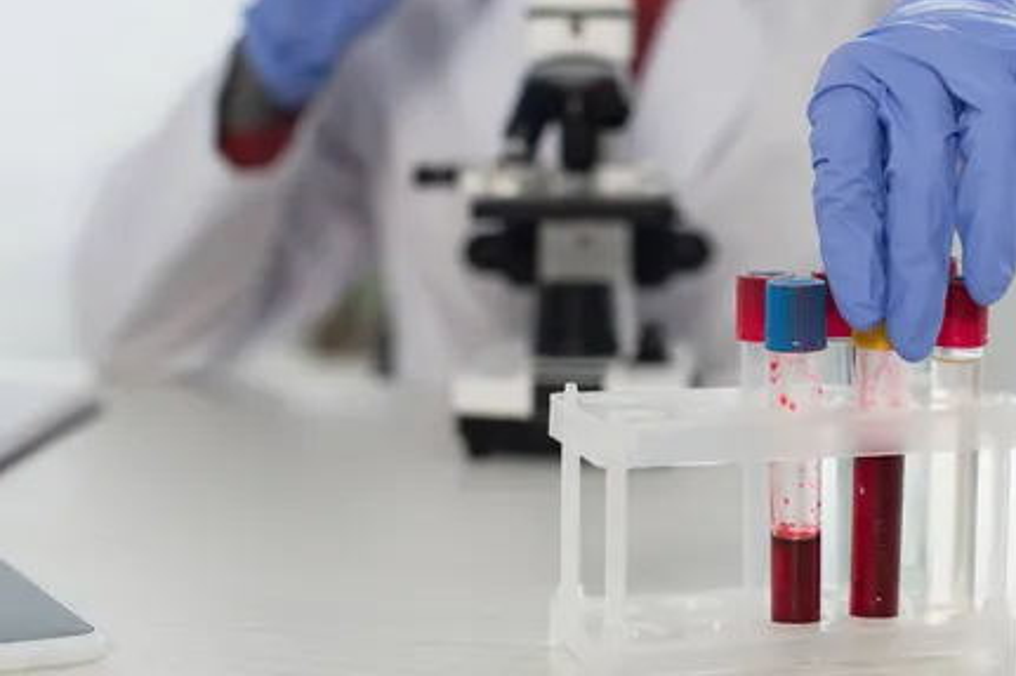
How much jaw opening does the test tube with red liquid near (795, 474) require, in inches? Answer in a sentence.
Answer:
From the image, the width of the test tube with red liquid near (795, 474) is estimated at 0.6 inches.
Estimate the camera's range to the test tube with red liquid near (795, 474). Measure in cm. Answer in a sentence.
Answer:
In camera coordinates, the test tube with red liquid near (795, 474) has a depth of 86.3 centimetres.
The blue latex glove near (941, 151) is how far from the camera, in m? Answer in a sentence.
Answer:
The blue latex glove near (941, 151) lies at roughly 0.872 metres from the camera.
